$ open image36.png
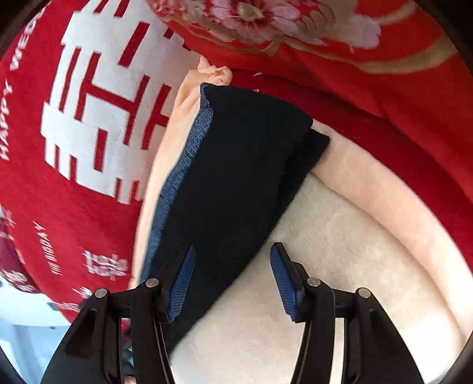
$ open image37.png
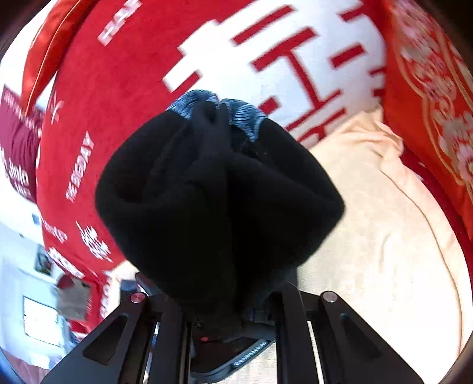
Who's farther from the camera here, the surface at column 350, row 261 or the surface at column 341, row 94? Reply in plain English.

Probably the surface at column 341, row 94.

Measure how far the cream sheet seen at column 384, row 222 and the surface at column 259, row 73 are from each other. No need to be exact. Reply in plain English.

I get 10 inches.

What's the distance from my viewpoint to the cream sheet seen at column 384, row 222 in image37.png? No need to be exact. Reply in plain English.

I'd estimate 7 inches.

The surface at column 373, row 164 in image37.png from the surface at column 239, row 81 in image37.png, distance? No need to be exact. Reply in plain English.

Around 9 inches, point to point.

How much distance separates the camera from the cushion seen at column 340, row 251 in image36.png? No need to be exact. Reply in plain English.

The camera is 4 inches from the cushion seen at column 340, row 251 in image36.png.

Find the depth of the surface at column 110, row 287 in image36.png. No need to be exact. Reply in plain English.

I'd estimate 21 inches.

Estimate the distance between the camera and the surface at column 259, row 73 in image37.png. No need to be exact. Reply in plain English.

Estimated at 8 inches.

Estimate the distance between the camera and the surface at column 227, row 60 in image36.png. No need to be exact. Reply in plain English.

7 inches from the camera.

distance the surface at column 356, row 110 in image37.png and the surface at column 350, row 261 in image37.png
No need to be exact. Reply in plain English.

They're about 9 inches apart.

